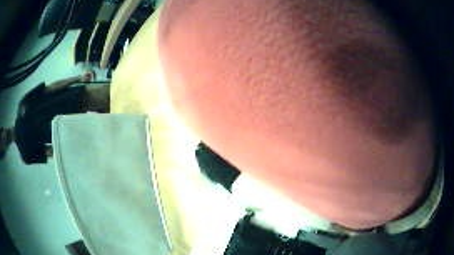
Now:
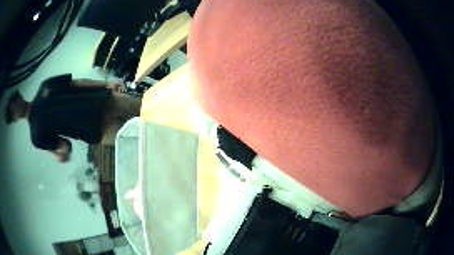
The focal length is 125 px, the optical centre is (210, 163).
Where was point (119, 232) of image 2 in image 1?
hidden
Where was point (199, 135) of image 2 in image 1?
[147, 117]
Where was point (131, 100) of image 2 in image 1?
[102, 90]
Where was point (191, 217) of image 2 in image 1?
[154, 229]
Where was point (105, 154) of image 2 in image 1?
hidden
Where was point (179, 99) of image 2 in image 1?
[131, 74]
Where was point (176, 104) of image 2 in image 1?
[129, 81]
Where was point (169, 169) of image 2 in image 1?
[100, 176]
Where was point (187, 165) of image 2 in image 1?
[130, 165]
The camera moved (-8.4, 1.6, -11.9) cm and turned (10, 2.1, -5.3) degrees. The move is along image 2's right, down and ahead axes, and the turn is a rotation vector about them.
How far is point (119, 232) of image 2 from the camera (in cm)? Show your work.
Same point in image 1: hidden, so can't triangulate
Depth by eye ≈ 194.3 cm
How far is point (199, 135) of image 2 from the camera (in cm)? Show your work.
Same point in image 1: (147, 117)
Lens distortion: too large to triangulate
Depth by eye ≈ 32.7 cm
